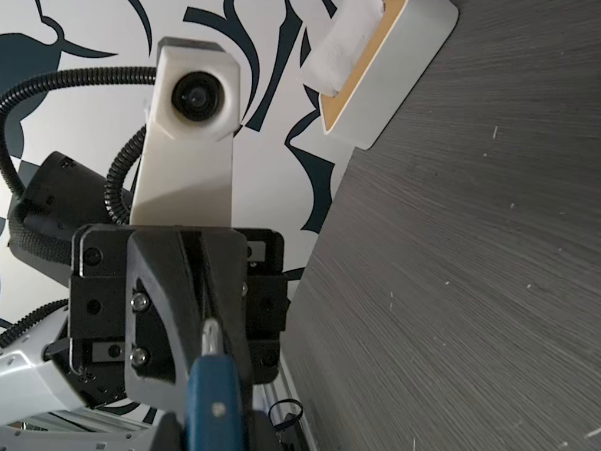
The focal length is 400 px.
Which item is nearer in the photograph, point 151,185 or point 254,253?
point 151,185

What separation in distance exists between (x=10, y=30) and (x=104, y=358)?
543 mm

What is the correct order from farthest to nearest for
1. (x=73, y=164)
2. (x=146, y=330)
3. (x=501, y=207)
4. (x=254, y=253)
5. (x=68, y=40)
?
1. (x=68, y=40)
2. (x=501, y=207)
3. (x=73, y=164)
4. (x=254, y=253)
5. (x=146, y=330)

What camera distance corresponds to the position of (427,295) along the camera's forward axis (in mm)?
368

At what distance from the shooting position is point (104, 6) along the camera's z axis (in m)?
0.506

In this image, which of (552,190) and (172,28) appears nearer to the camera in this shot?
(552,190)

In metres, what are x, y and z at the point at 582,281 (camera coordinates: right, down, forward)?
(0.152, 0.028, 0.263)

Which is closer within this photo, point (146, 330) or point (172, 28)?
point (146, 330)

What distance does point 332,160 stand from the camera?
0.666 meters

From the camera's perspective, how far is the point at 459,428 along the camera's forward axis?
302 mm

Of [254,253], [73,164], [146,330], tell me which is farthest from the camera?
[73,164]

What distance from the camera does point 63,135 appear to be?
1.748 ft

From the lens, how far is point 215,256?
15.1 centimetres

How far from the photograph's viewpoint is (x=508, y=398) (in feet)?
0.917

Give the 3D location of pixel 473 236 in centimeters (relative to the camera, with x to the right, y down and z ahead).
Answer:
(12.8, 0.7, 34.4)

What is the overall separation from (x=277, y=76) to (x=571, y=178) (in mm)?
419

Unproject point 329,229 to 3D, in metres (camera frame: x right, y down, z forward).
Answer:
(0.035, 0.005, 0.587)

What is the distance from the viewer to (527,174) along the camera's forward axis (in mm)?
318

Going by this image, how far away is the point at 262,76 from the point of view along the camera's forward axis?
0.599 metres

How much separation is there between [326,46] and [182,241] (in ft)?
1.443

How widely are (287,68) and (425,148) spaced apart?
27.0cm

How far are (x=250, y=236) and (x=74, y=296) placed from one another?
0.085 metres

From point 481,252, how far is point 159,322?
260 mm
